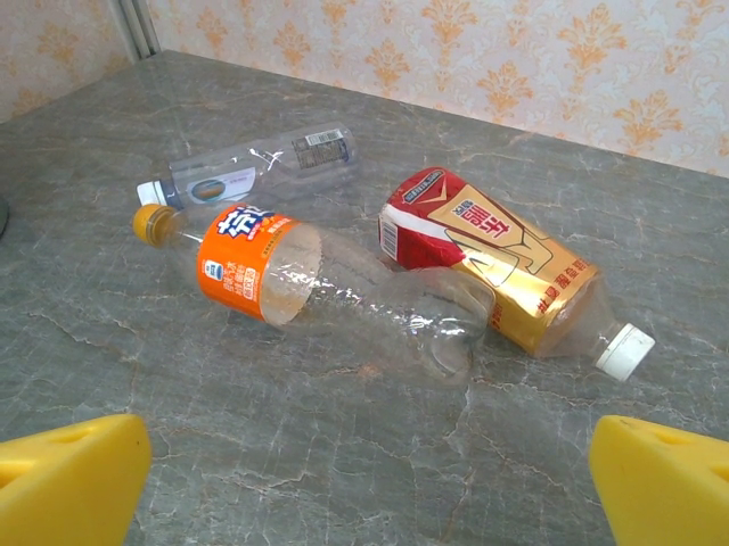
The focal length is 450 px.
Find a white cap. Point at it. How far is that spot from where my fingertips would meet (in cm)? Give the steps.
Where the fingertips would meet: pixel (370, 436), depth ≈ 9.3 cm
White cap: pixel (629, 347), depth ≈ 23.6 cm
Ahead = object depth − fingertip depth = 23.6 − 9.3 = 14.3 cm
Right of the fingertips ≈ 13.9 cm
Down from the fingertips ≈ 0.7 cm
Distance = √(ahead² + right² + down²) = √(14.3² + 13.9² + 0.7²) = 20.0 cm
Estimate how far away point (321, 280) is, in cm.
25.7
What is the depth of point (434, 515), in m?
0.222
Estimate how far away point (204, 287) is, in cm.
27.9
